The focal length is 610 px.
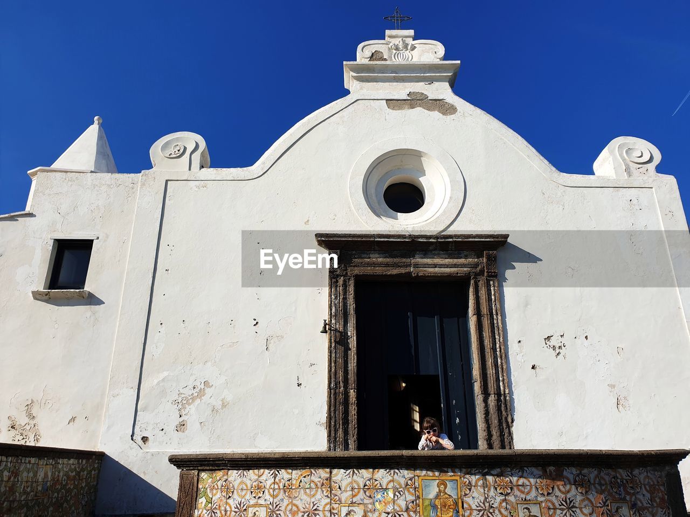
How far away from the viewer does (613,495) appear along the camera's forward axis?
16.7 ft

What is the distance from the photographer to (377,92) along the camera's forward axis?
9.55 m

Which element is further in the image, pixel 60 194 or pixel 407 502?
pixel 60 194

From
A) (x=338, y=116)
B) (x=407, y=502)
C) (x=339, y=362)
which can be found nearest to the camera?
(x=407, y=502)

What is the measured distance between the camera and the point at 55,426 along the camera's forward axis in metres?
7.61

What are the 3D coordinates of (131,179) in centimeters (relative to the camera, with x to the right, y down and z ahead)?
(-316, -118, 896)

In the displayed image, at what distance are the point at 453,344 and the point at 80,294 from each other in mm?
5090

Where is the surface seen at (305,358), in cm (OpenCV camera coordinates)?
(-51, 129, 778)

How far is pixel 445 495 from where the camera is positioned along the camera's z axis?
502cm

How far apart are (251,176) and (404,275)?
8.78 ft

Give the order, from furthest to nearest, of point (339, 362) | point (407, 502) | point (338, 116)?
point (338, 116), point (339, 362), point (407, 502)

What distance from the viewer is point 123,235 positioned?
8.61 meters

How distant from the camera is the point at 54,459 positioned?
20.4 feet

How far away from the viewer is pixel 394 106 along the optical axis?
31.0ft

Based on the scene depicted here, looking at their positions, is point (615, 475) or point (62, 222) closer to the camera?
point (615, 475)

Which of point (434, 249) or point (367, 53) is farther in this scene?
point (367, 53)

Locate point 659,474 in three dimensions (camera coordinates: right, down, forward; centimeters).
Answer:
(270, 186, 520)

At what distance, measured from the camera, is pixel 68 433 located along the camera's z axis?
7.58 metres

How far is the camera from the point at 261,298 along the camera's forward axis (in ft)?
26.6

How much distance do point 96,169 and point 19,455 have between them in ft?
20.3

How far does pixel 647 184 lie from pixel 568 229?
1.53 meters

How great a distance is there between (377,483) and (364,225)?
13.6ft

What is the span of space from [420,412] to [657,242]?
13.7 feet
